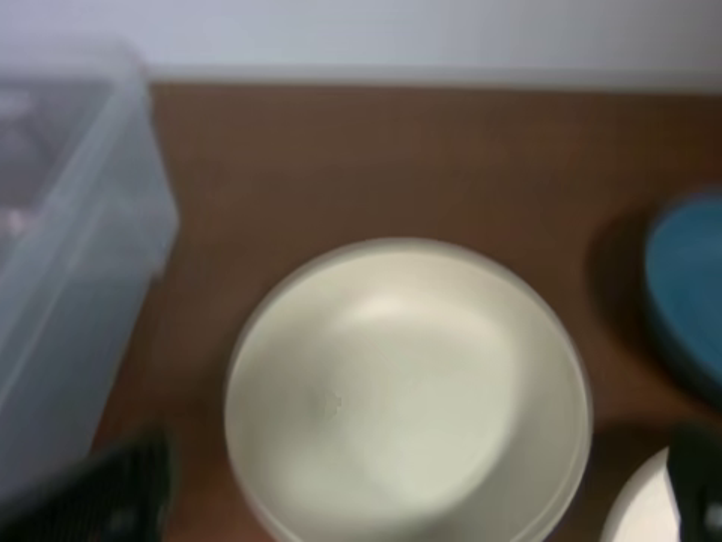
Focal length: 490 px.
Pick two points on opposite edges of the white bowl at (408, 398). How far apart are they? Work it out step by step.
Physical size ≈ 20.3 cm
Edge pixels: (227, 391), (588, 391)
Size in pixels = 588 - 227 = 361 px
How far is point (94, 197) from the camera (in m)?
0.27
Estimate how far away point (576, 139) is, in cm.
51.9
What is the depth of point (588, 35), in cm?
54.5
